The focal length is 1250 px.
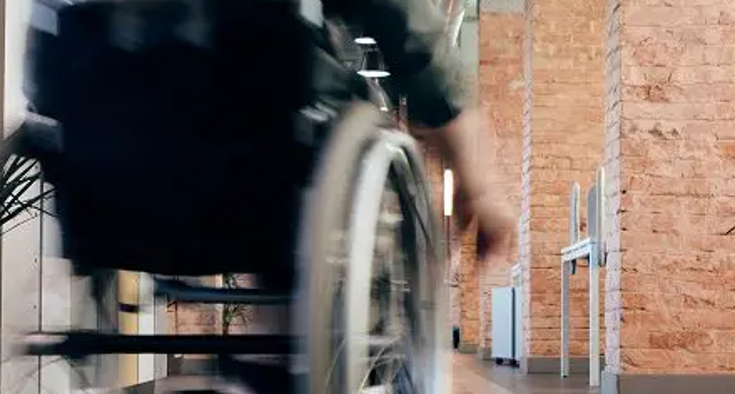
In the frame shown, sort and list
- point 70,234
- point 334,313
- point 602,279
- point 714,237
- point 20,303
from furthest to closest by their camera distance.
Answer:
point 602,279 → point 714,237 → point 20,303 → point 70,234 → point 334,313

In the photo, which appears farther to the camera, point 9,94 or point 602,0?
point 602,0

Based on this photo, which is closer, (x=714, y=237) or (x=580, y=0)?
(x=714, y=237)

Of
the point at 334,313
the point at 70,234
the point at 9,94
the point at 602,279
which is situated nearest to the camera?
the point at 334,313

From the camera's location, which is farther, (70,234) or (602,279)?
(602,279)

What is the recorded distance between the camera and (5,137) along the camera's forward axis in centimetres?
179

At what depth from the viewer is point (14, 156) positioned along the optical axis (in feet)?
5.90

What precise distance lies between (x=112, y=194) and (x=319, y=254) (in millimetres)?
421

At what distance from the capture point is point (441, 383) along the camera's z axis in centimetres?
200

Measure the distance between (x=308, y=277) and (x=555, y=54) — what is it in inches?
318

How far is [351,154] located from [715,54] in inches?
203

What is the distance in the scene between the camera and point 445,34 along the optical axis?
6.26 feet

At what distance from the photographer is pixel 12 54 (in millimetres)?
3607

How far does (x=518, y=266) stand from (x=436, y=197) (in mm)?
8580

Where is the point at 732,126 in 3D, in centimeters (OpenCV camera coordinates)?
(183, -35, 642)

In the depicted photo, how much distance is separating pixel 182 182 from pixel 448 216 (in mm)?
470

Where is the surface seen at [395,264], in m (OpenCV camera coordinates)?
(0.04, 0.11, 1.95)

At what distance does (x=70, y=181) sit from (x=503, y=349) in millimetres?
9536

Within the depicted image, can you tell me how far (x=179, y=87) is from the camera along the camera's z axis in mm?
1697

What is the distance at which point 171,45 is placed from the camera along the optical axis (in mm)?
1675

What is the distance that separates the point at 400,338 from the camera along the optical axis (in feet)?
6.29

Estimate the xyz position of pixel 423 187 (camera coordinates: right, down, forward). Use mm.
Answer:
(87, -14, 1954)

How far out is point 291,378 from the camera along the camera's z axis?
176 centimetres
